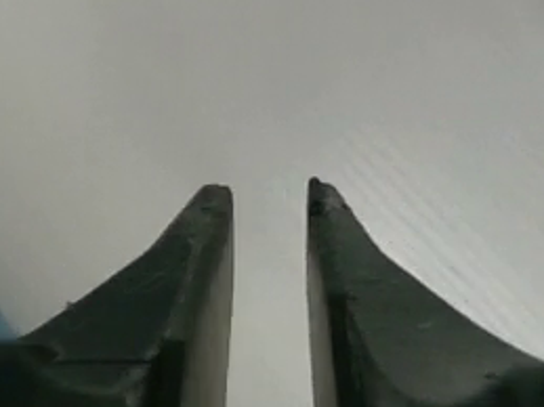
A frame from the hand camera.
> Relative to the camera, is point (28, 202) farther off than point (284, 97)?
yes
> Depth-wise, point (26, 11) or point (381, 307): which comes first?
point (381, 307)
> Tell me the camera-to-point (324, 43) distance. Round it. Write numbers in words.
twenty-five centimetres
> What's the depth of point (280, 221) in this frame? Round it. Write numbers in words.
twenty-seven centimetres
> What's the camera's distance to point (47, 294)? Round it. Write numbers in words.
thirty-two centimetres
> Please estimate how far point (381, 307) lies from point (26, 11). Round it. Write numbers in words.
twenty-two centimetres
